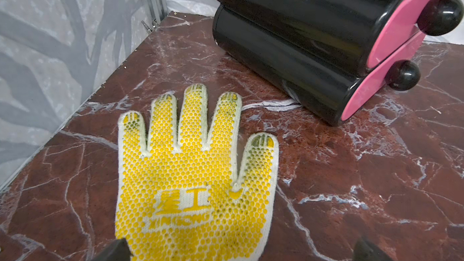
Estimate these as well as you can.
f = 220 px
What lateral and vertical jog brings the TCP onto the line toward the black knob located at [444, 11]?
16.8 cm right / 8.2 cm up.
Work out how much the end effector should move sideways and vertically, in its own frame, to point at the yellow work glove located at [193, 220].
3.4 cm left / 4.8 cm down.
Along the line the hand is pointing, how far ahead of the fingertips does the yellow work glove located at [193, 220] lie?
About 5.6 cm.
